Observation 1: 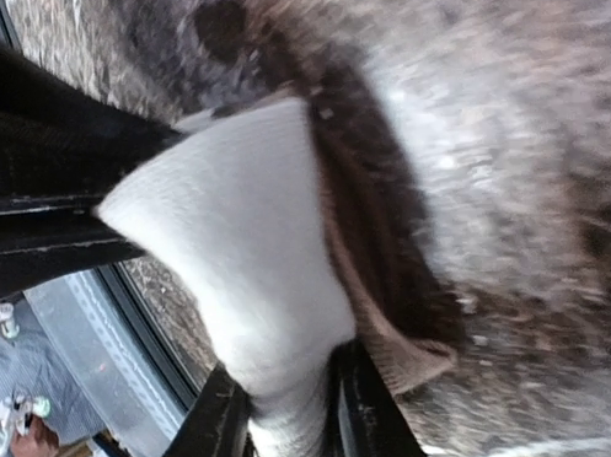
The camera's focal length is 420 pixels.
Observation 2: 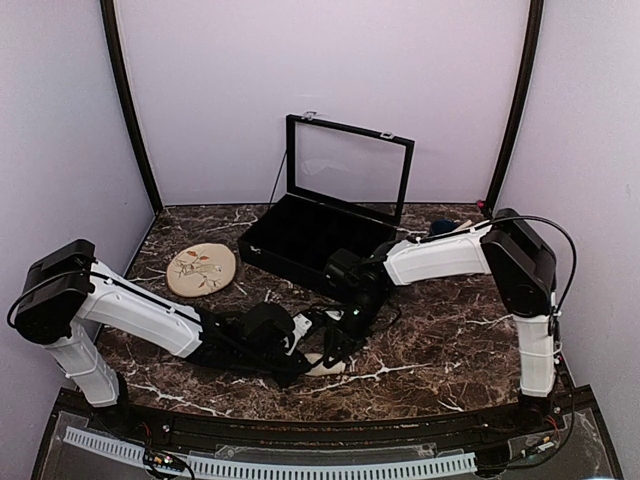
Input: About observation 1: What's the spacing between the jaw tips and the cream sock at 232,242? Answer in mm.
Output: That's about 34 mm.
